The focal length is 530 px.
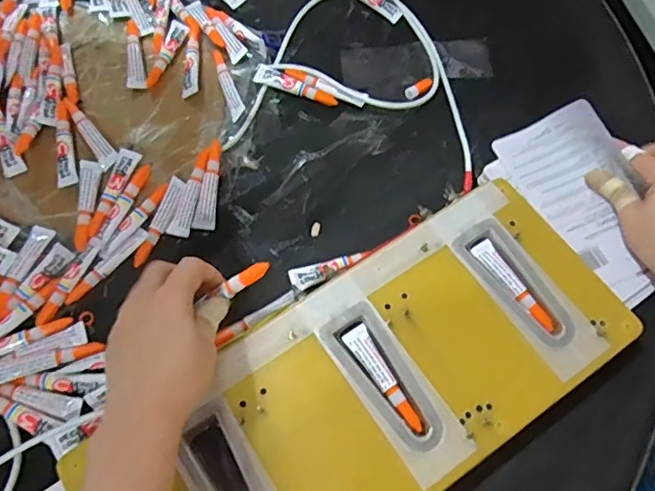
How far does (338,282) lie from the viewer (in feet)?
1.375

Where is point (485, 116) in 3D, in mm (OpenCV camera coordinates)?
(157, -128, 529)

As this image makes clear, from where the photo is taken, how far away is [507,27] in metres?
0.593

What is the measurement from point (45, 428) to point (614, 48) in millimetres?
657

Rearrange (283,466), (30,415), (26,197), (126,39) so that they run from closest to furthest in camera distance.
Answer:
(283,466) → (30,415) → (26,197) → (126,39)

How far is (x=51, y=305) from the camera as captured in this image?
44.5 centimetres

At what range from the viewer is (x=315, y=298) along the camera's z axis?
0.416m

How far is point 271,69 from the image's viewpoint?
54.3 cm

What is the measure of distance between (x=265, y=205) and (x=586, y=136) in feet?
0.987

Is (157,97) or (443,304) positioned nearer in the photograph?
(443,304)

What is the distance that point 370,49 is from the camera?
0.565m

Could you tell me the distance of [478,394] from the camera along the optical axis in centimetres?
38.9

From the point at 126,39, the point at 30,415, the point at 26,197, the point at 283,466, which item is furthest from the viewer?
the point at 126,39

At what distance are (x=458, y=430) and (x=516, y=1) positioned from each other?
0.473m

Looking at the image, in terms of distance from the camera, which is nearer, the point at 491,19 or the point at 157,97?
the point at 157,97

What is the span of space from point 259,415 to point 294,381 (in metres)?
0.035

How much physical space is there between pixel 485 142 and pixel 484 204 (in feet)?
0.294

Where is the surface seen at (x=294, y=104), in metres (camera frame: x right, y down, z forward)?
(-0.034, -0.143, 0.539)

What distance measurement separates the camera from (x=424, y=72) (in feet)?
1.813

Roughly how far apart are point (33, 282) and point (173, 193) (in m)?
0.138

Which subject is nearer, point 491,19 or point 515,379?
point 515,379

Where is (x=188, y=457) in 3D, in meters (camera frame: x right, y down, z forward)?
(-0.097, 0.148, 0.371)

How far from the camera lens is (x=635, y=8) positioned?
2.023 feet
